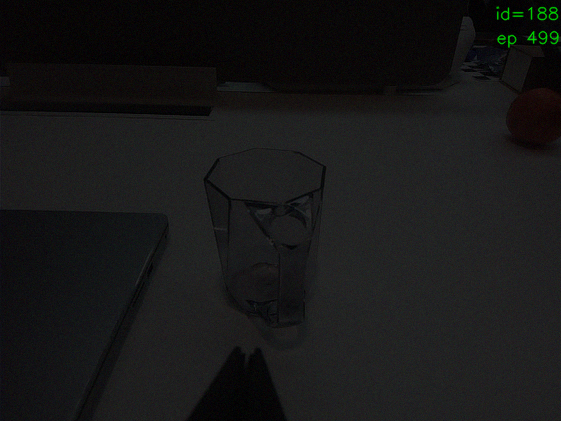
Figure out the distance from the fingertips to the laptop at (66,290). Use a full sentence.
The laptop at (66,290) is located 23.8 cm from the end effector's fingertips.
